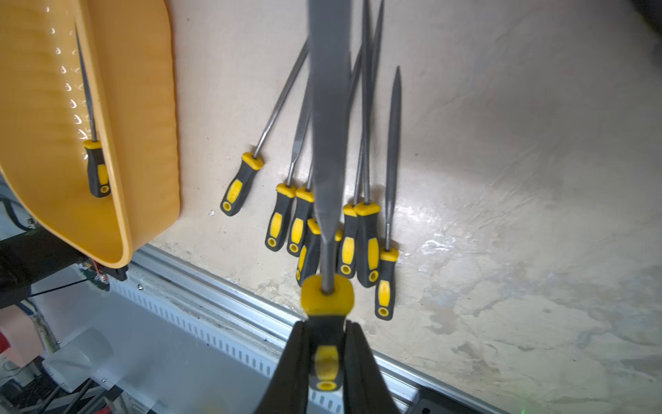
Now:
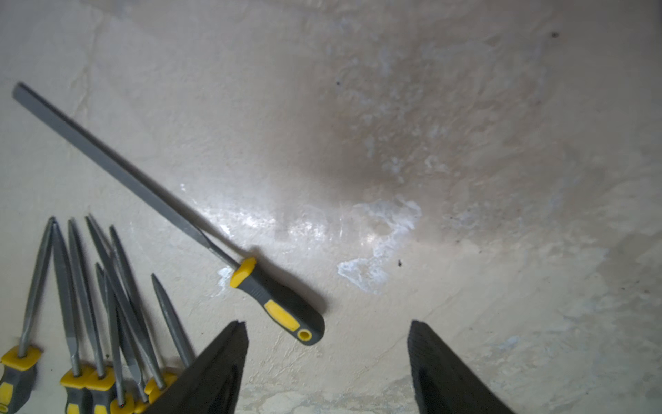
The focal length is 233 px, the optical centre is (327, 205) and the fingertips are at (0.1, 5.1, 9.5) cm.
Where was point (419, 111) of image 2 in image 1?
out of view
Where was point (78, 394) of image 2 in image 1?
[286, 205]
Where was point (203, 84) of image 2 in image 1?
out of view
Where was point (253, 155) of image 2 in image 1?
out of view
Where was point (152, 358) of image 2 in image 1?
[365, 173]
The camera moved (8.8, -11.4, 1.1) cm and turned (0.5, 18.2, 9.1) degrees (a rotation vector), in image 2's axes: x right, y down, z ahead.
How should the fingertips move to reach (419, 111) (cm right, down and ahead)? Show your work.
In image 1: out of view, so can't triangulate
Estimated depth ≈ 10.2 cm
Right of the camera ≈ 4.0 cm
Down from the camera ≈ -3.8 cm
Offset = (right, down, depth) - fingertips = (4.0, -3.8, 10.2) - (0.1, 5.1, 9.5) = (3.9, -8.9, 0.7) cm
Would closing now pinch that exact spot? no
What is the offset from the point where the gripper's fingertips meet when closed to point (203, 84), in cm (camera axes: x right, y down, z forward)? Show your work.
In image 1: out of view, so can't triangulate
Estimated depth ≈ 9.8 cm
Right of the camera ≈ -5.2 cm
Down from the camera ≈ -4.7 cm
Offset = (right, down, depth) - fingertips = (-5.2, -4.7, 9.8) - (0.1, 5.1, 9.5) = (-5.3, -9.8, 0.3) cm
Would closing now pinch that exact spot? no
